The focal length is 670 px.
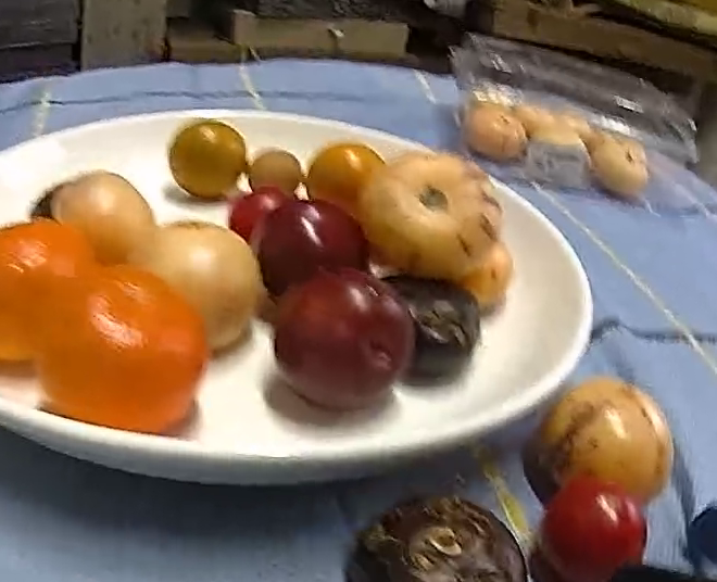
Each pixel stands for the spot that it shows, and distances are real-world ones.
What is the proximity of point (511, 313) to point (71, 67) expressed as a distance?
3.942 ft

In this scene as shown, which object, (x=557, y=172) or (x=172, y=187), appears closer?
(x=172, y=187)

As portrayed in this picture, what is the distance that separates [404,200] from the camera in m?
0.216

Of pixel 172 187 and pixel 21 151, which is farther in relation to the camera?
pixel 172 187

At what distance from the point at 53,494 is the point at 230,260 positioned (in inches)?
3.45

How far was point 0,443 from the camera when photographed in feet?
0.567

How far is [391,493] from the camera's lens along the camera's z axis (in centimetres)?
18.3

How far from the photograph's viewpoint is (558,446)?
0.608 feet

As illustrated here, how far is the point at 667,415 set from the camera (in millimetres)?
244

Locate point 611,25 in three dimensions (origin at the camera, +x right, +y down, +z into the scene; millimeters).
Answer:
(551, -606, 1313)

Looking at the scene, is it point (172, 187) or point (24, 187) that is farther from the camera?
point (172, 187)

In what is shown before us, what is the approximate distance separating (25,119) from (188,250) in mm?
302

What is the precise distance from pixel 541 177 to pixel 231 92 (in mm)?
237

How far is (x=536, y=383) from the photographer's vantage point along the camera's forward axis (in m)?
0.182

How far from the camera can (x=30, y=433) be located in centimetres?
13.6

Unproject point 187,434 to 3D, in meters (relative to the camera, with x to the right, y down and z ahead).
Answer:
(-0.047, 0.039, 0.177)

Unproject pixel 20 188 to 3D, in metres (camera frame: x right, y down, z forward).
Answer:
(-0.146, -0.053, 0.269)

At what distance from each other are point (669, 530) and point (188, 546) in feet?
0.496

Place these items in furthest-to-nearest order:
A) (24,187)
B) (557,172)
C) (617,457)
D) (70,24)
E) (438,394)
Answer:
1. (70,24)
2. (557,172)
3. (24,187)
4. (438,394)
5. (617,457)

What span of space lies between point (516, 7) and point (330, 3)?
360 mm

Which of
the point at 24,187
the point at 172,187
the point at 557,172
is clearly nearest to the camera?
the point at 24,187

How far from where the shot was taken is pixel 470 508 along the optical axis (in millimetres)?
154

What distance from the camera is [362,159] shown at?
0.946 ft
